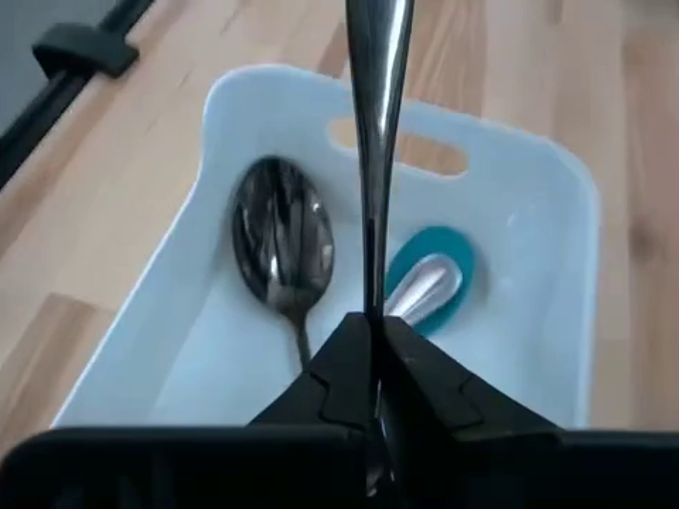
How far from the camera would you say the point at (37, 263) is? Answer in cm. 21.5
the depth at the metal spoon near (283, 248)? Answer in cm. 19.4
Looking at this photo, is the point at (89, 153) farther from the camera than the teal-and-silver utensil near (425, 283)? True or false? true
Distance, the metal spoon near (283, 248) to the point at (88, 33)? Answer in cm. 21.2
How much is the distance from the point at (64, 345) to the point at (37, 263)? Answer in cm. 4.6
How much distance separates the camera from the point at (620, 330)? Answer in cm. 21.9
